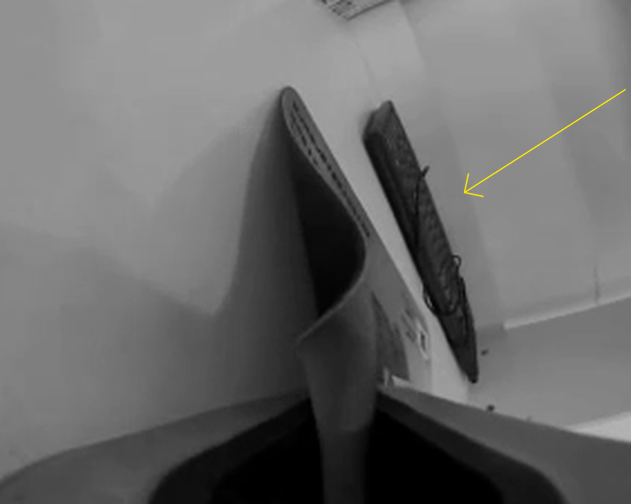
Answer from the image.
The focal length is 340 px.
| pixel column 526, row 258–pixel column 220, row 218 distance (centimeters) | 59.1 |
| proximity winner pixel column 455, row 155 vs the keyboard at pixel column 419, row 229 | keyboard at pixel column 419, row 229 |
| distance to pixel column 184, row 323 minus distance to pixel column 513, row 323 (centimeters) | -50.3 |
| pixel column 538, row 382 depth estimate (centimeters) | 46.9 |
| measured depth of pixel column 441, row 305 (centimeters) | 40.7 |
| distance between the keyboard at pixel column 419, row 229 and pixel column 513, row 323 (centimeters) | 40.2 |
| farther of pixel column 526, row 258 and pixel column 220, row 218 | pixel column 526, row 258 |
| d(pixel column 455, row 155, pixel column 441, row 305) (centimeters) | 25.4 |
